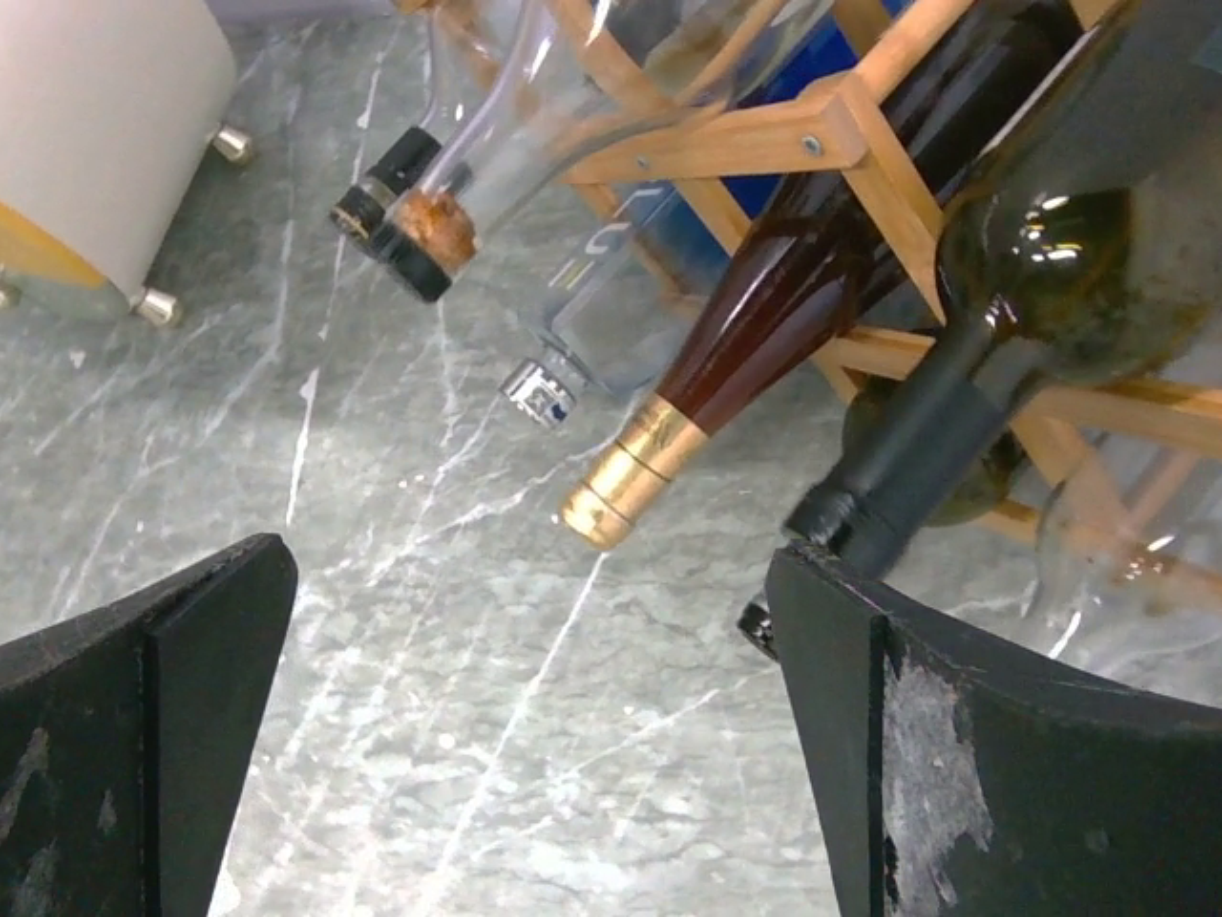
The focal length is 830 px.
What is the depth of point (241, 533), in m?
0.496
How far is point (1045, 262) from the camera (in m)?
0.205
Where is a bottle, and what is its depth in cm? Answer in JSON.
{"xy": [1144, 186], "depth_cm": 19.7}
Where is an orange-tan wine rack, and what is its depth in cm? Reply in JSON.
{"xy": [818, 132], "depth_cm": 23.6}
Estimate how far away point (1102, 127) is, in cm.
20.3
